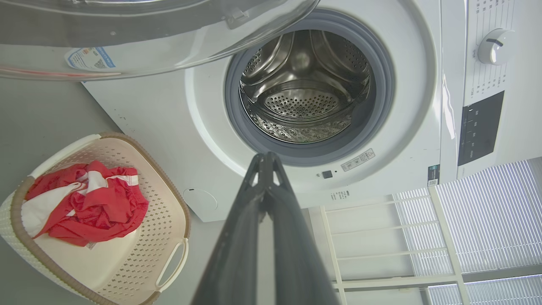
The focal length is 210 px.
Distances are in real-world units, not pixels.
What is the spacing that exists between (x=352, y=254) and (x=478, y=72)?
4.816ft

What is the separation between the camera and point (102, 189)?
36.3cm

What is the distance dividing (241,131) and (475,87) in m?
0.478

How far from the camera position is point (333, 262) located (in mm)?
1490

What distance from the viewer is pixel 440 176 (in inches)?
19.12

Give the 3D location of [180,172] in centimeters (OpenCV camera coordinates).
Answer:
(-25.3, 7.1, 58.9)

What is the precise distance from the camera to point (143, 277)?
0.418 meters

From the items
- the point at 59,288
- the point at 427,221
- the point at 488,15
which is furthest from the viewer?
the point at 427,221

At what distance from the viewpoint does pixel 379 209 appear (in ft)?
4.958

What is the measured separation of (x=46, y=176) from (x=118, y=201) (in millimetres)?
121

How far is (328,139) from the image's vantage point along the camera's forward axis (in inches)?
20.45

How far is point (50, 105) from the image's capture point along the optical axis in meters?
0.425

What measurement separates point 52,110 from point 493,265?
2.059 m

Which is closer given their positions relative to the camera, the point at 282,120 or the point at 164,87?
the point at 164,87

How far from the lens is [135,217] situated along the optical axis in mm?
471

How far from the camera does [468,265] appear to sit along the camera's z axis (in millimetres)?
1169

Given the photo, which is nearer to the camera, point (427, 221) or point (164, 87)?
point (164, 87)

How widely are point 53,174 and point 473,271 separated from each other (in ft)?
6.288

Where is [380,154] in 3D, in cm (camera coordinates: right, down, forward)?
(26.1, 1.8, 48.1)

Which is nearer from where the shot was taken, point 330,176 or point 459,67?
point 459,67

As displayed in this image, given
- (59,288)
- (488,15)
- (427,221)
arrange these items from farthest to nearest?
(427,221), (59,288), (488,15)

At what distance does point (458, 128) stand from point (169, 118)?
0.631 m

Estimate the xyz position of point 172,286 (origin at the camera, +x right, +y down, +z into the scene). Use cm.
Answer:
(-27.7, 40.0, 58.5)
